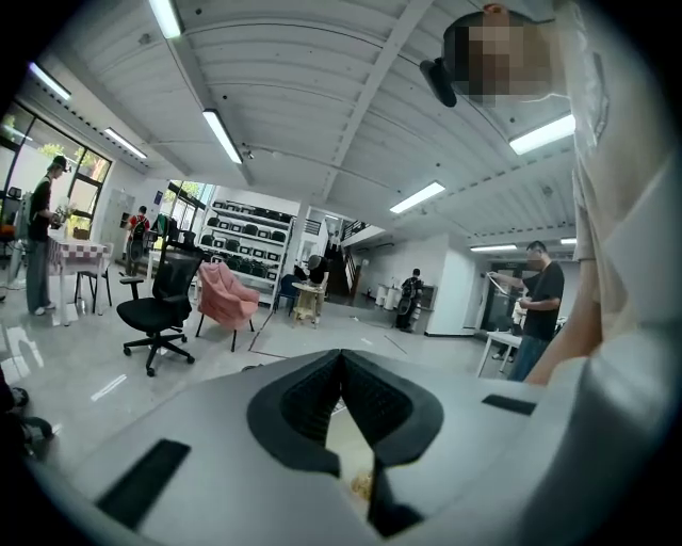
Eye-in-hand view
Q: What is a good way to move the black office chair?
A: Roll it gently by its backrest.
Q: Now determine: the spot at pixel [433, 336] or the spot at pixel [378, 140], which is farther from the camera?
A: spot at pixel [433, 336]
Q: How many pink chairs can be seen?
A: There is one pink chair.
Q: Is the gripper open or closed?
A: The gripper's tips are together at the far end, so it looks closed or nearly closed.
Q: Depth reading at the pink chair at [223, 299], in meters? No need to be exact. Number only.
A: 1.4
